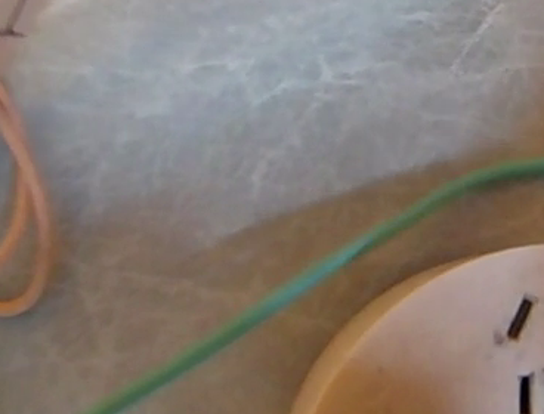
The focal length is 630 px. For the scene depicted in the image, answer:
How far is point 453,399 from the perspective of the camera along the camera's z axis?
102 millimetres

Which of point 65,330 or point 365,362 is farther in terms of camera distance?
point 65,330

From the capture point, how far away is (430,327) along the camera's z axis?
0.341 ft

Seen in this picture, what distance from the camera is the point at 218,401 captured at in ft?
0.443

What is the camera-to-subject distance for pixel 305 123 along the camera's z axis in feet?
0.464

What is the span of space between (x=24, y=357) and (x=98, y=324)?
23 mm

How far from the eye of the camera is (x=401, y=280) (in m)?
0.135

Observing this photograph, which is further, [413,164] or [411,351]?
[413,164]

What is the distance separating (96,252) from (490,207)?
0.300ft

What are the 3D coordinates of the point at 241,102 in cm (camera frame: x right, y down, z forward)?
(-0.7, -2.4, 14.3)

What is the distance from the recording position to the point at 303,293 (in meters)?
0.137

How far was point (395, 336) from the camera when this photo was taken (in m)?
0.104

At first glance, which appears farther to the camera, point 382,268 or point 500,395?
point 382,268

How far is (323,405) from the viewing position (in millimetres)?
103

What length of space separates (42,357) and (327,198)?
79 mm

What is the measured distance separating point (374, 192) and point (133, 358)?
2.63 inches

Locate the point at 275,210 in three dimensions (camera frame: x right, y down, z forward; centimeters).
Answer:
(0.1, 0.1, 13.9)

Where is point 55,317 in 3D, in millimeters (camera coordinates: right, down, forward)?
(-53, 26, 141)

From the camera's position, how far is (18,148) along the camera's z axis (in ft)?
0.446

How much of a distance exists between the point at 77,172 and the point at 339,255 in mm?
65

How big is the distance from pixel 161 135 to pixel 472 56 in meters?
0.076
